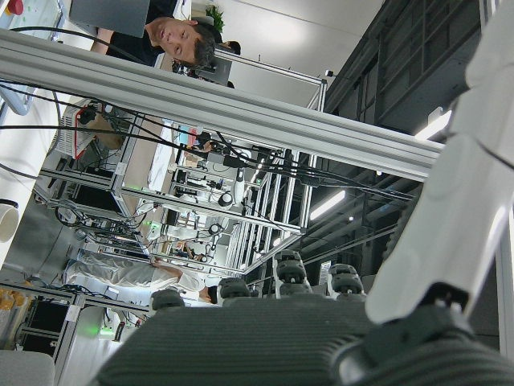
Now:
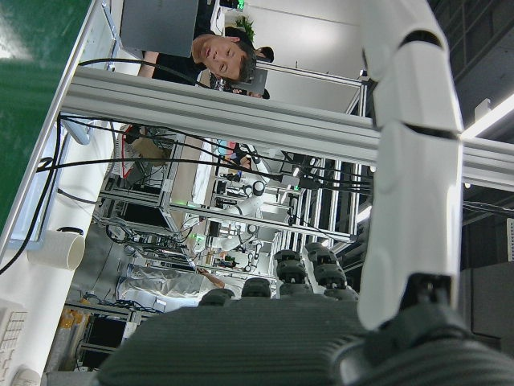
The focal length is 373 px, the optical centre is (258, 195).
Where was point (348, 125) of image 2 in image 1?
[272, 109]
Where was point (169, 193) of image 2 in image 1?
[122, 177]
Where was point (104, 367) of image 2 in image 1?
on the gripper
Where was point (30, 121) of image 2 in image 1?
out of view
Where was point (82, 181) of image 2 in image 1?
[22, 154]
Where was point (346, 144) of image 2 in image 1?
[269, 127]
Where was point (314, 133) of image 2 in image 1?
[239, 115]
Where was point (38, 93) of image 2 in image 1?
out of view
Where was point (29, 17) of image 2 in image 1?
out of view
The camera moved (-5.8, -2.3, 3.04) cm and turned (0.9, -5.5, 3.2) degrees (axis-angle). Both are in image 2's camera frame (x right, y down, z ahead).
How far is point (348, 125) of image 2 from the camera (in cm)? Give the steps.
Same point in image 1: (272, 109)
Lens distortion: small
Without the rotation = (272, 109) rotated by (-0.9, 5.5, -3.2) degrees = (303, 113)
Parallax in x = 303 - 348 = -45 px
Pixels from centre = 303 - 258 = 45 px
Depth = (focal length × move right - pixels from centre × move ahead) / parallax = (373 × (-5.8) - 45 × 3.04) / (-45) = (-2163.4 - 136.8) / (-45) = -2300.2 / (-45) = 51.1 cm
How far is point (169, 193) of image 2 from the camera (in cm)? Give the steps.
Same point in image 1: (122, 177)
Lens distortion: small
Without the rotation = (122, 177) rotated by (-0.9, 5.5, -3.2) degrees = (161, 190)
Parallax in x = 161 - 169 = -8 px, too small to triangulate
Estimated depth ≈ 224.4 cm
